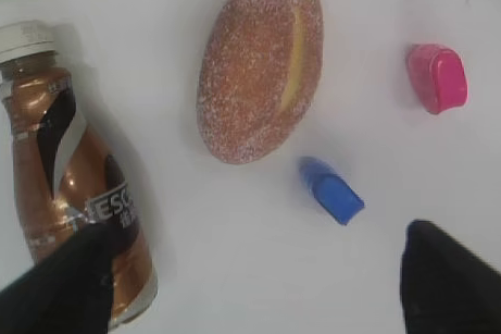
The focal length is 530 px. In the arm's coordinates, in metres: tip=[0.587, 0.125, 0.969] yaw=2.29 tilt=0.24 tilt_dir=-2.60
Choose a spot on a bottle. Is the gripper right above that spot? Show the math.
Bottle: pixel (71, 186)
Where the gripper would land: (239, 142)
Error right in the image: about -0.086 m
Error up in the image: about -0.022 m
Image right, in the arm's axes = (cos(yaw), sin(yaw)) = (cos(2.29), sin(2.29)) = (-0.659, 0.752)
Image up, in the arm's axes = (-sin(yaw), cos(yaw)) = (-0.752, -0.659)
Move = error right * image right + error up * image up = -0.086 * (-0.659, 0.752) + (-0.022) * (-0.752, -0.659) = (0.073, -0.050) m
Target = tip + move = (0.587, 0.125) + (0.073, -0.050) = (0.660, 0.075) m
Length of the move = sqrt(0.073^2 + (-0.050)^2) = 0.088 m
Lined up (within 0.02 m)? 0.088 >= 0.02, so no
